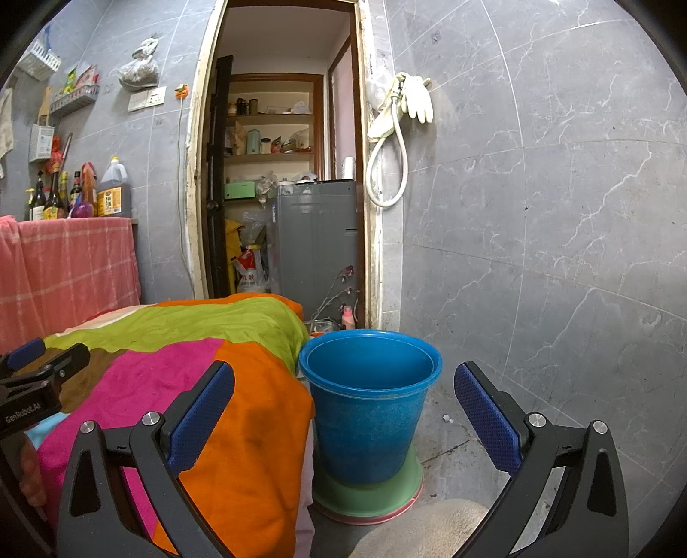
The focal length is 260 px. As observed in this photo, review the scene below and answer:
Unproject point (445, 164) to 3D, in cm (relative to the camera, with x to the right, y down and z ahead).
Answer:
(34.2, -40.2, 75.3)

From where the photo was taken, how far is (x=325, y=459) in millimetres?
473

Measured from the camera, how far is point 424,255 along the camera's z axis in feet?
3.106

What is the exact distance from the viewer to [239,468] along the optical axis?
16.8 centimetres

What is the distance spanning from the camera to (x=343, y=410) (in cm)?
38.6

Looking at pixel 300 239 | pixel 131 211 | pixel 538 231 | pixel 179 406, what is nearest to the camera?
pixel 179 406

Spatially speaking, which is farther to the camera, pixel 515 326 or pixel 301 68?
pixel 301 68

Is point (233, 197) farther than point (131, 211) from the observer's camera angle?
Yes

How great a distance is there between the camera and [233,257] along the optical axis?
1.779 metres

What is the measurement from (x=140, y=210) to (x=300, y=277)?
0.868m

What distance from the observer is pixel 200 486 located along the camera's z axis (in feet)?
0.446

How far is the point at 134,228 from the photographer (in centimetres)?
74.7

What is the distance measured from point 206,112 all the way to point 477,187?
1047mm

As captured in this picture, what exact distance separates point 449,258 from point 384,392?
59.5cm

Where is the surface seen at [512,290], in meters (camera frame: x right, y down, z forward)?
(0.435, 0.011, 0.566)

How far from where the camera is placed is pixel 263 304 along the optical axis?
0.485 m

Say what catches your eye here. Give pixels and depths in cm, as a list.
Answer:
- small white scrap (447, 418): 80.1 cm
- blue bucket (369, 412): 37.3 cm

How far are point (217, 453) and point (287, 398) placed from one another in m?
0.110
